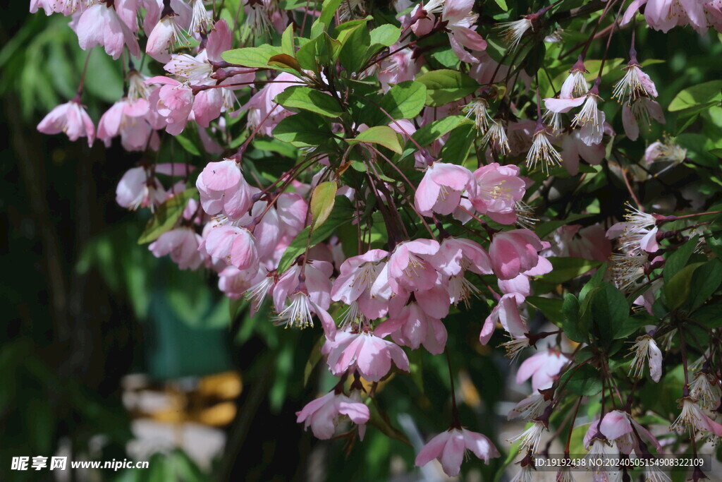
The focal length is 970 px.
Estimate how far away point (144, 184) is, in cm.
60.6
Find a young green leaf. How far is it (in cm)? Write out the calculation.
Position in the image: (379, 138)
Edge pixels: (347, 139), (398, 140)
Span in the image = sqrt((398 - 347)^2 + (140 - 139)^2) = 51 px
Real span ≈ 2.1 cm
Distance from the camera = focal length * real span / span in the image = 970 * 2.1 / 51 = 39.9 cm
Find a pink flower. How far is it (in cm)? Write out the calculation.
Position in the image: (363, 355)
Edge pixels: (321, 349), (408, 361)
Span in the image = sqrt((408 - 321)^2 + (361 - 349)^2) = 88 px
Real span ≈ 3.9 cm
Distance from the camera = focal length * real span / span in the image = 970 * 3.9 / 88 = 43.0 cm
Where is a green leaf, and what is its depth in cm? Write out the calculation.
Position in the image: (319, 233)
Edge pixels: (278, 267), (351, 204)
Span in the image = sqrt((351 - 278)^2 + (267 - 204)^2) = 96 px
Real span ≈ 4.6 cm
Distance from the camera = focal length * real span / span in the image = 970 * 4.6 / 96 = 46.5 cm
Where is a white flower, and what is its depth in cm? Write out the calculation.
Position in the image: (644, 356)
Edge pixels: (643, 335), (653, 380)
Span in the image = sqrt((653 - 643)^2 + (380 - 335)^2) = 46 px
Real span ≈ 2.1 cm
Distance from the camera = focal length * real span / span in the image = 970 * 2.1 / 46 = 44.3 cm
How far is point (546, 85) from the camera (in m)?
0.559
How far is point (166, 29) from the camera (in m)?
0.471
